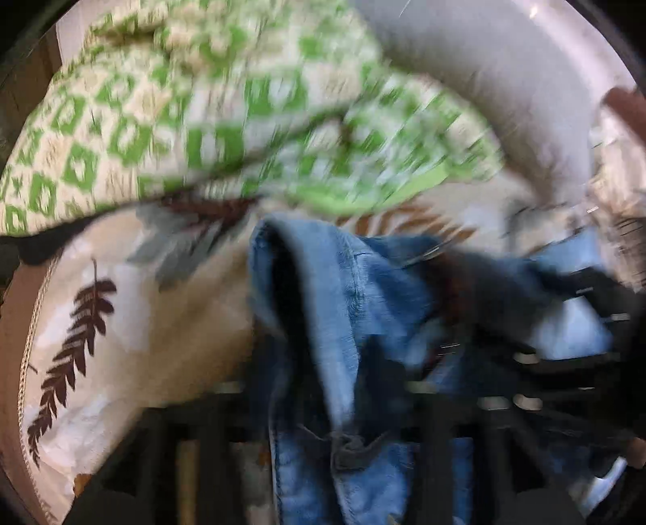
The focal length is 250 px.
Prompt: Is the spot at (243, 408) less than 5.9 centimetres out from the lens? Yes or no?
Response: No

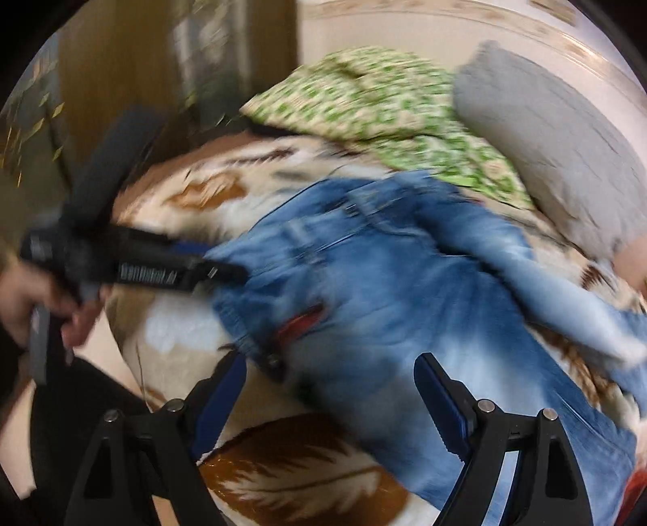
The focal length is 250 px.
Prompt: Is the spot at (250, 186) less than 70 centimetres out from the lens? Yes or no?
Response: Yes

